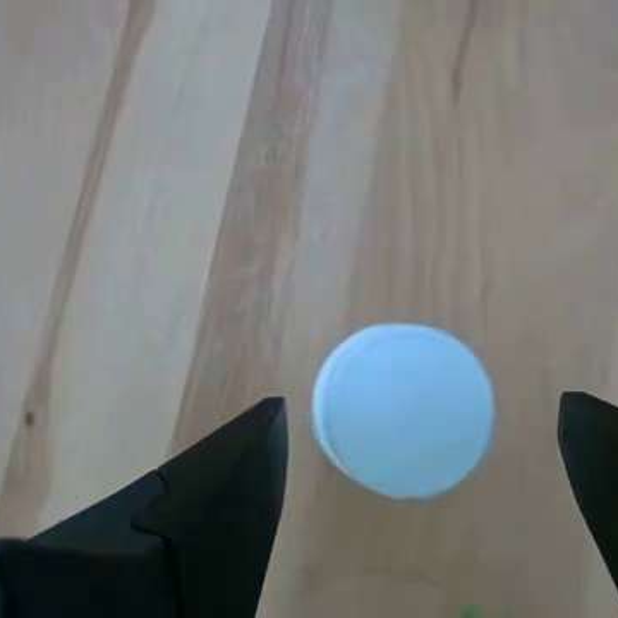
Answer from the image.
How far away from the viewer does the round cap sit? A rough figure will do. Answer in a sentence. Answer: The round cap lies at roughly 4 inches from the camera.
